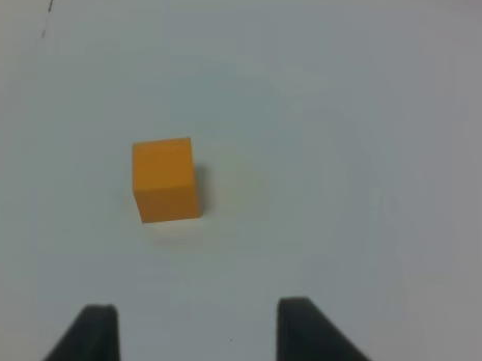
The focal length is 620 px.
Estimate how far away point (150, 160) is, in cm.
40.1
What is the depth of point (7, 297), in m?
0.40
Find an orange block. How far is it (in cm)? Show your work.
Location: (164, 173)
Opposite edges: (158, 141), (169, 220)
Size in the image = sqrt((169 - 158)**2 + (220 - 141)**2) = 80 px
Physical size ~ 5.3 cm
Depth = focal length * physical size / size in the image = 620 * 5.3 / 80 = 41.1 cm
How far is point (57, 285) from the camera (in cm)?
39.8
